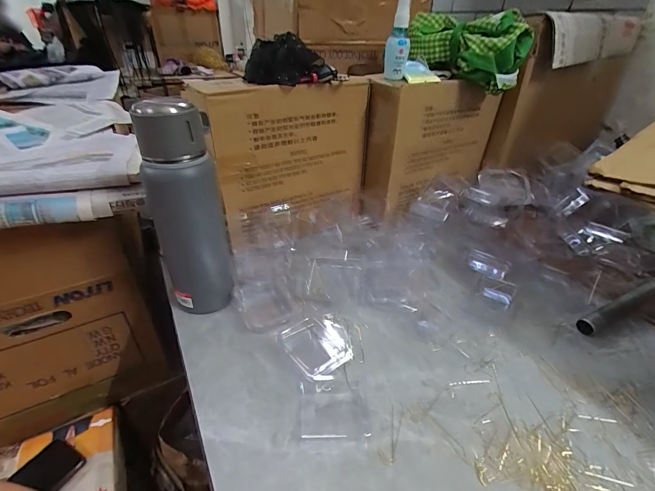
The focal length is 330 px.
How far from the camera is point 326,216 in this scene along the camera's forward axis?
2.086ft

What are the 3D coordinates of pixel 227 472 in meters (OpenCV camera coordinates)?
(-0.093, 0.212, 0.307)

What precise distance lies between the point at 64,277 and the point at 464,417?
603mm

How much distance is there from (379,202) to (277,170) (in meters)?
0.209

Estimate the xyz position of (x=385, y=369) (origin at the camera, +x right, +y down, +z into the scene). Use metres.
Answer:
(0.071, 0.152, 0.403)

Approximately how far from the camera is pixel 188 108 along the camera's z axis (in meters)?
0.349

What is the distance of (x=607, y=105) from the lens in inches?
29.87

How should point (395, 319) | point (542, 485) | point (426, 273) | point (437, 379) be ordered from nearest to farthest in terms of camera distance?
point (542, 485) → point (437, 379) → point (395, 319) → point (426, 273)

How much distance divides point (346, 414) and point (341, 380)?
4.2 centimetres

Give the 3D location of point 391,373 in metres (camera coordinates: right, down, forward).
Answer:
(0.078, 0.156, 0.399)

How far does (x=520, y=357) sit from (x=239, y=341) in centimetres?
36.7

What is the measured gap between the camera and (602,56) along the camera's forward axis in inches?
26.02

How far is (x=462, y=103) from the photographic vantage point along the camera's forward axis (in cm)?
63.4

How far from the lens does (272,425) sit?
0.343m

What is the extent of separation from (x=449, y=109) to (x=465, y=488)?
57.1cm

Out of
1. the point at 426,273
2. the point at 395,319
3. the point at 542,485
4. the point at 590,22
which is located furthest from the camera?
the point at 590,22

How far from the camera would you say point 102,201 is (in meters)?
0.427

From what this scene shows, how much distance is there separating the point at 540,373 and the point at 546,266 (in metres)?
0.229

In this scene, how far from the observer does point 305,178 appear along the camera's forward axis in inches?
23.28

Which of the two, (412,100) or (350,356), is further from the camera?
(412,100)

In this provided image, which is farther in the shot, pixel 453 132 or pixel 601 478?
pixel 453 132

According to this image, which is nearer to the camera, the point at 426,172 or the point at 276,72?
the point at 276,72

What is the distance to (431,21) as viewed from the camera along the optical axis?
24.65 inches
